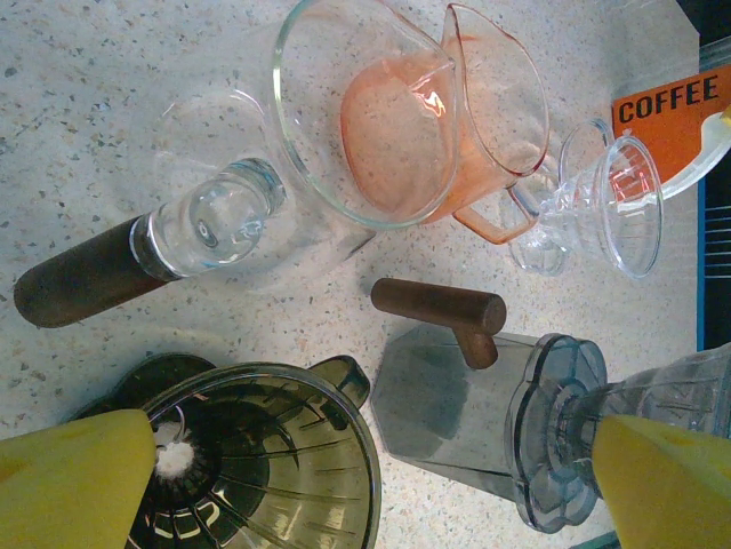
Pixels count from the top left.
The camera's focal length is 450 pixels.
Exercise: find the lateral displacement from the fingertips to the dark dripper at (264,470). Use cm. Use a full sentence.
The left/right displacement of the dark dripper at (264,470) relative to the tool tip is 4.6 cm left.

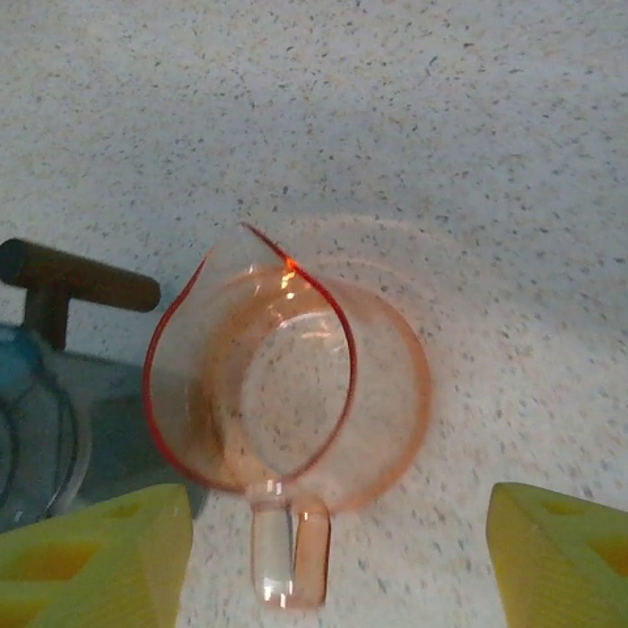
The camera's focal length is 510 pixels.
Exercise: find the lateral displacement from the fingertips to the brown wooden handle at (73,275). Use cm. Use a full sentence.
The left/right displacement of the brown wooden handle at (73,275) relative to the tool tip is 11.0 cm left.

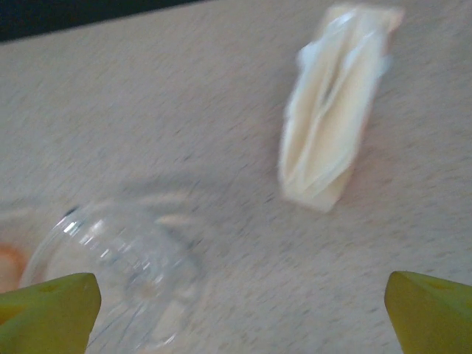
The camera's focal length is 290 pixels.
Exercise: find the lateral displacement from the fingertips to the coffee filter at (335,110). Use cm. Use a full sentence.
The left/right displacement of the coffee filter at (335,110) relative to the tool tip is 7.0 cm right.

